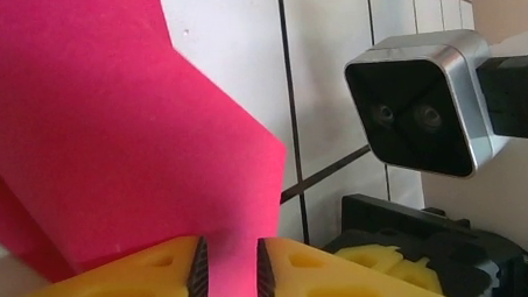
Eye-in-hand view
Lining my fingers up with the pink paper sheet near (126, 154) takes a sideways move of 1.8cm left.
Viewed through the wrist-mounted camera, the pink paper sheet near (126, 154) is displaced vertically from the gripper's boresight by 2.7cm up.
From the look of it, the pink paper sheet near (126, 154) is 7.9cm from the camera.
